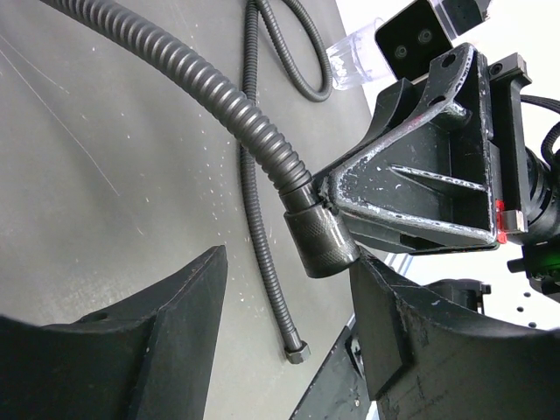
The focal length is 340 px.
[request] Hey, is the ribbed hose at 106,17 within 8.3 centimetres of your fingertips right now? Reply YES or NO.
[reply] NO
